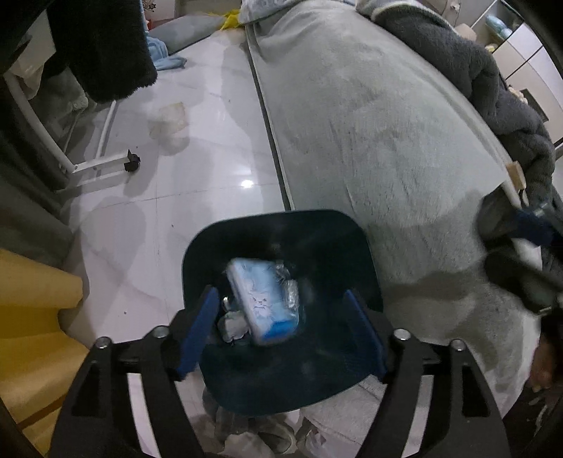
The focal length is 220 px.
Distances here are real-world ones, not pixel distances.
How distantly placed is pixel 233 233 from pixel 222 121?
1.701 ft

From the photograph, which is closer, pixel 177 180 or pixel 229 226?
pixel 229 226

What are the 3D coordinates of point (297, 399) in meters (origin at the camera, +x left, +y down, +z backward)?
(-0.021, 0.189, -0.193)

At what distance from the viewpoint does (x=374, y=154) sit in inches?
8.57

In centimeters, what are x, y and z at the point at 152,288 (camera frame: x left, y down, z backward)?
(29.4, 12.7, -42.9)

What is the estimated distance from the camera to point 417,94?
0.174 meters

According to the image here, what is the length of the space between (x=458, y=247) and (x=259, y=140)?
0.588 m

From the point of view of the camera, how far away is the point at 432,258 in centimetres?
16.8

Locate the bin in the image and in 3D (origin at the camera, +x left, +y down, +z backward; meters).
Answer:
(355, 254), at (-0.103, 0.028, -0.278)

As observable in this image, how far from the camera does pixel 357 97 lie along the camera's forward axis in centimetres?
22.9

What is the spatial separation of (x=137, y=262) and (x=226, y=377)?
0.380 metres

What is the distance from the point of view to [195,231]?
19.35 inches

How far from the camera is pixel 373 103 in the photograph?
0.690 feet

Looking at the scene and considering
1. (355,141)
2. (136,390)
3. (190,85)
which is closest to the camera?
(355,141)

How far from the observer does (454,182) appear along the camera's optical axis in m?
0.151

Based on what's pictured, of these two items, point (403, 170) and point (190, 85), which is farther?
point (190, 85)

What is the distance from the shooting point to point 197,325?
0.084 m

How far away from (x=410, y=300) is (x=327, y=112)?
0.278 metres
